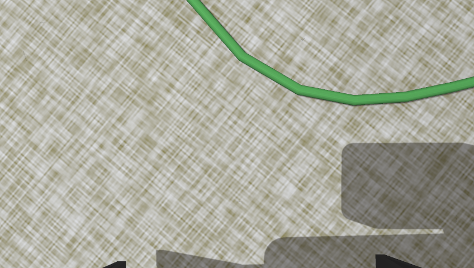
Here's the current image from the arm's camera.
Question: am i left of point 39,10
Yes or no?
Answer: No.

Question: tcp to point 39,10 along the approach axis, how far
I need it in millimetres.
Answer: 27 millimetres.

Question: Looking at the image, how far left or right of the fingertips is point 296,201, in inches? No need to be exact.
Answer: Probably 1 inch to the right.

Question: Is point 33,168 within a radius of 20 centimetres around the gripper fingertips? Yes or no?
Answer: Yes.

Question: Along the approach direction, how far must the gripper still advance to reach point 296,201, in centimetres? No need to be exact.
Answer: Still 2 centimetres.

